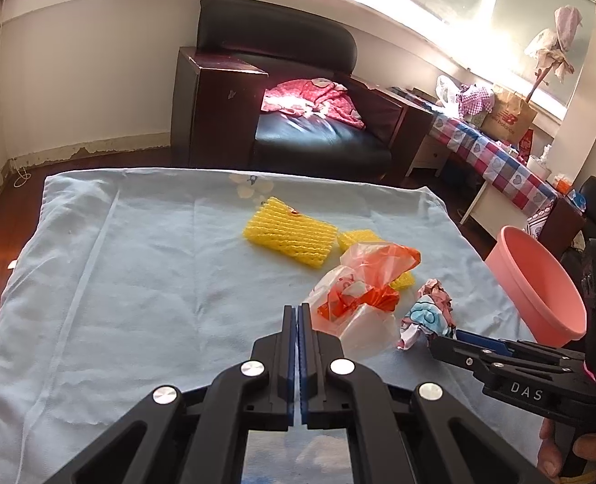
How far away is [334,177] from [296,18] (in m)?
0.835

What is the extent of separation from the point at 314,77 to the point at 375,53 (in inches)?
25.06

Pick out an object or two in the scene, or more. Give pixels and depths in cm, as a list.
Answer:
- armchair [299,115]: 98.0 cm

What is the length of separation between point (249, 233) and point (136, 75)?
4.193ft

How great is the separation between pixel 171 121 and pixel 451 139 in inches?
61.28

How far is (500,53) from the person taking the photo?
1443 mm

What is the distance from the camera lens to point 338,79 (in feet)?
3.969

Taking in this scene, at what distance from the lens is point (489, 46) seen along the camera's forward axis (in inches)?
59.20

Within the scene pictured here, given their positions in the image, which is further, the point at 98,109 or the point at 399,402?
the point at 98,109

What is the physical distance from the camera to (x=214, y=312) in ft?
0.642

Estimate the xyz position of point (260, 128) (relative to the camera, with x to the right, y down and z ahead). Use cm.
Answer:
(-11.6, -35.3, 81.8)

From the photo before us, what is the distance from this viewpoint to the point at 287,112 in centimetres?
96.0

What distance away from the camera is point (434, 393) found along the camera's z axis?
6.3 cm

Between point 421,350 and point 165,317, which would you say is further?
point 421,350

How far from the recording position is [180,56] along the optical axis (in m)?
0.901

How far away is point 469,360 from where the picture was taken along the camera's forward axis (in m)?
0.157

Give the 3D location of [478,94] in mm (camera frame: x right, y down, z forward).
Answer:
(1184, -968, 1381)

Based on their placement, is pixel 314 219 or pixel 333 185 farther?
pixel 333 185
